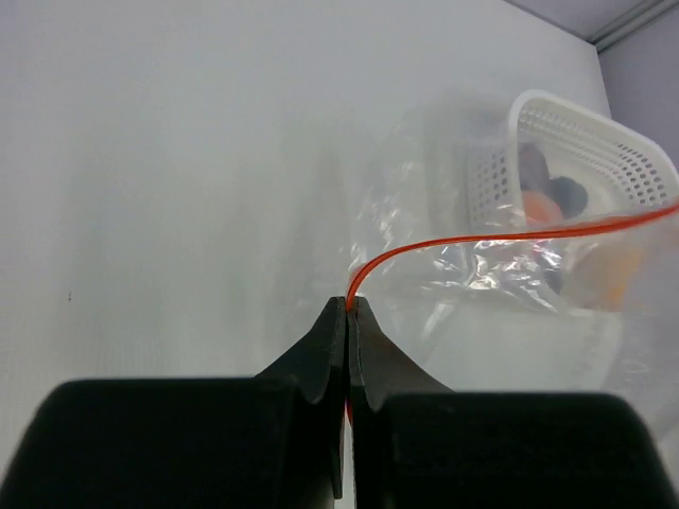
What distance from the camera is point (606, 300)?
0.523m

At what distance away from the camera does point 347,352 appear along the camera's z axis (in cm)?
9.8

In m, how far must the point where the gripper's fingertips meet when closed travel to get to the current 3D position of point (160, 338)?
0.190

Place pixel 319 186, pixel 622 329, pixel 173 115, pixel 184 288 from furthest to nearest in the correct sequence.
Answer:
pixel 622 329 → pixel 319 186 → pixel 173 115 → pixel 184 288

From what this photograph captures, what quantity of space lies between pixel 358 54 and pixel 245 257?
256 mm

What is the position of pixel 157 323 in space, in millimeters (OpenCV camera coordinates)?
(-130, 48, 285)

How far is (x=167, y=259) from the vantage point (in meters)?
0.297

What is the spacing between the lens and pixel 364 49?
440 mm

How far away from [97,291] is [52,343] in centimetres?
4.0

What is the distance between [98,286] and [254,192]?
134 mm

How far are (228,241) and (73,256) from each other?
103 mm

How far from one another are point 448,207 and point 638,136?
0.974ft

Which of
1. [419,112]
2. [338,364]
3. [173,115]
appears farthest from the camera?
[419,112]

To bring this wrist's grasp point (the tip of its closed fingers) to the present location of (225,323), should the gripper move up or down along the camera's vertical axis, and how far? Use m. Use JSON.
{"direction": "down", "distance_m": 0.032}

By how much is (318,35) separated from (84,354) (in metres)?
0.351

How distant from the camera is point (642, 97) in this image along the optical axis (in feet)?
2.245

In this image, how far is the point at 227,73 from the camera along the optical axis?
0.355 m

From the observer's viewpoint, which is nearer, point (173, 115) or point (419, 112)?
point (173, 115)

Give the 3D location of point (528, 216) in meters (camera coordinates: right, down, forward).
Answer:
(0.179, -0.037, 0.401)

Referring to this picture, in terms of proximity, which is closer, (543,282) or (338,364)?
(338,364)

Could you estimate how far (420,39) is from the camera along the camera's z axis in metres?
0.490

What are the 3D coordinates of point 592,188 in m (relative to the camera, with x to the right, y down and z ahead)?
(0.359, -0.097, 0.596)

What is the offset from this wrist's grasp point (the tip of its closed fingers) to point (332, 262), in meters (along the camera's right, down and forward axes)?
(-0.012, -0.013, 0.215)

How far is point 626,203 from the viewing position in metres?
0.602

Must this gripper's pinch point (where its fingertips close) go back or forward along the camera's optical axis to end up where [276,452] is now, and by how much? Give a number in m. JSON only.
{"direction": "back", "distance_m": 0.114}

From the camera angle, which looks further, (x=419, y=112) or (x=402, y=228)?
(x=419, y=112)

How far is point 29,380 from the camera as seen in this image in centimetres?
24.5
